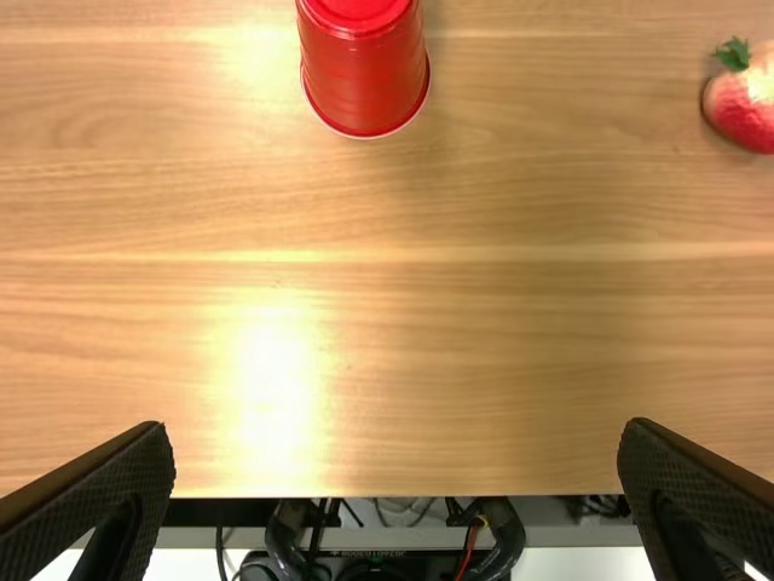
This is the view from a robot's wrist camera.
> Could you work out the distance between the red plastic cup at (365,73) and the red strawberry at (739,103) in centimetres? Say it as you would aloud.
Twenty-five centimetres
